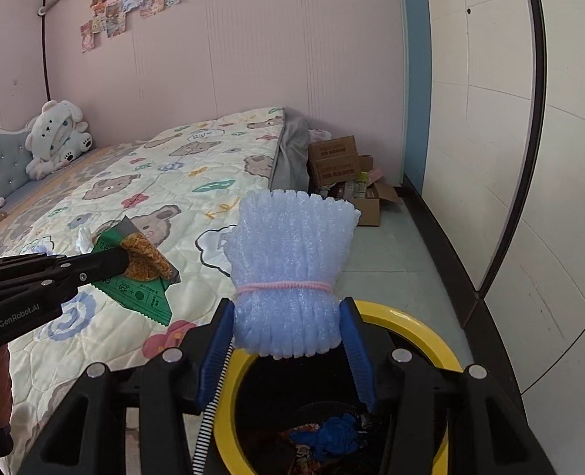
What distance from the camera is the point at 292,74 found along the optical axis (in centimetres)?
140.6

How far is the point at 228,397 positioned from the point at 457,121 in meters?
1.122

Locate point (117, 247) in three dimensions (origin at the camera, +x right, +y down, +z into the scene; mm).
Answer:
(-122, 8, 159)

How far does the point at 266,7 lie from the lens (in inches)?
45.36

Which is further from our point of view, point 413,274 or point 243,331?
point 413,274

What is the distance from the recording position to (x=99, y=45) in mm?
1246

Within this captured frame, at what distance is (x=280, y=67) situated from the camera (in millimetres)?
1387

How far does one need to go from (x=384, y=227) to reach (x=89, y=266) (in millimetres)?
1487

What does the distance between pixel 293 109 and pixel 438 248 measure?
1.165 m

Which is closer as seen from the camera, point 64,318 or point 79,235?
point 64,318

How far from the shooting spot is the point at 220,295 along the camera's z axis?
33.3cm

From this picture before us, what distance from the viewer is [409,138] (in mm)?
1463

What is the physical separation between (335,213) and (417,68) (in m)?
1.518

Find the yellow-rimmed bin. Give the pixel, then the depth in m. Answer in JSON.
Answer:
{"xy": [430, 335], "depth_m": 0.280}

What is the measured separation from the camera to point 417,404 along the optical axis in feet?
0.178

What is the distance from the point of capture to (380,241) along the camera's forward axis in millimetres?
1359

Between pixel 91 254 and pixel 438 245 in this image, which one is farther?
pixel 438 245

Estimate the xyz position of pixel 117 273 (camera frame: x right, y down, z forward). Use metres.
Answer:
(-0.123, 0.025, 0.157)
